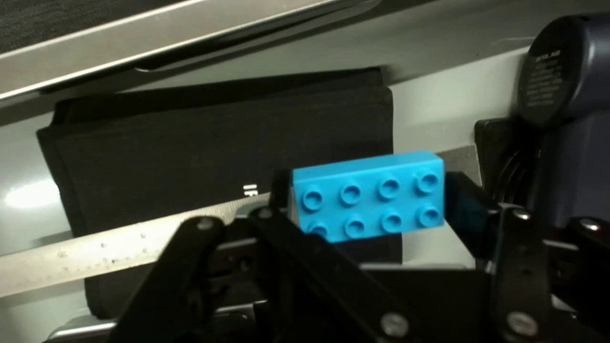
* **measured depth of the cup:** Cup not found
